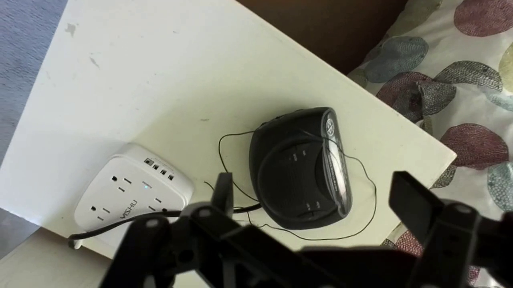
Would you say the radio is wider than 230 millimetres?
No.
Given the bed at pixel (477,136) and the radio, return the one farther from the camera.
The bed, it's more distant.
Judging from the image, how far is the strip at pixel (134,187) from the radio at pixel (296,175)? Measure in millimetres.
About 173 millimetres, straight-line.
